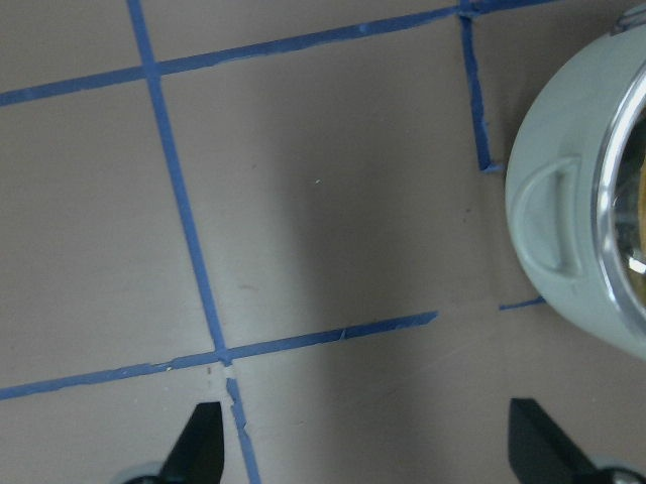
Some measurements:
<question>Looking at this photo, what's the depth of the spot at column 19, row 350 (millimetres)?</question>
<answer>Maybe 423 millimetres.</answer>
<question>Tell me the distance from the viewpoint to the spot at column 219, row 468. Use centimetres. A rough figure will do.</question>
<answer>About 14 centimetres from the camera.</answer>
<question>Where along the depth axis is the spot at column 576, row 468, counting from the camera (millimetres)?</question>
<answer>The depth is 108 millimetres.</answer>
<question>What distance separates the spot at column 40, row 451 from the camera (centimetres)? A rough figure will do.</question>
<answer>It's about 44 centimetres away.</answer>
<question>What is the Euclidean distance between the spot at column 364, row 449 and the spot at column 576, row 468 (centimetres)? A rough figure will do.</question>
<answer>Straight line: 36 centimetres.</answer>
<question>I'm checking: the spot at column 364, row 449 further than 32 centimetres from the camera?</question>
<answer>yep</answer>
